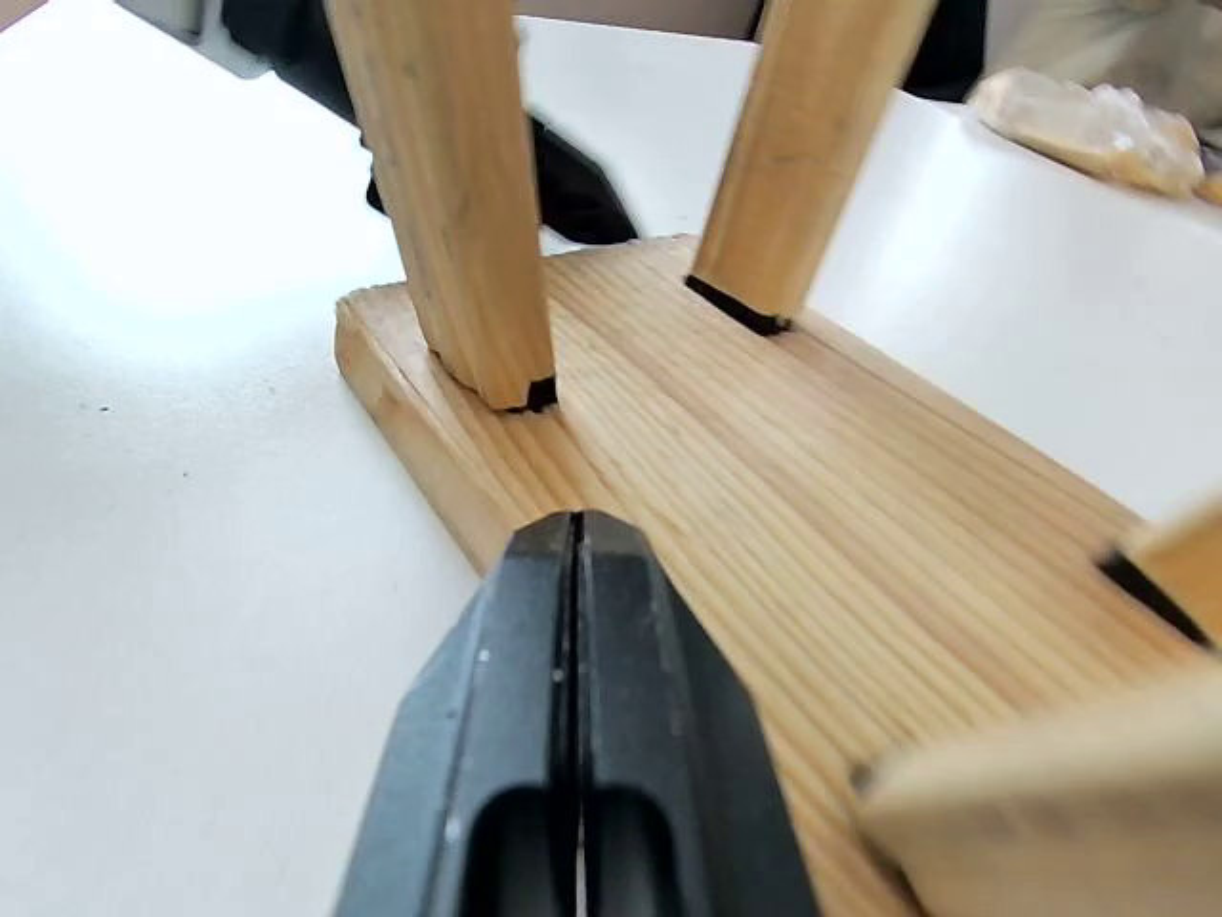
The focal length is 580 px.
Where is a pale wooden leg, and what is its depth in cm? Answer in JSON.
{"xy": [482, 266], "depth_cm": 13.5}
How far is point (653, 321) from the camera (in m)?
0.191
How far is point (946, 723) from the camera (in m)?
0.109
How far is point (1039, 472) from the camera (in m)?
0.164
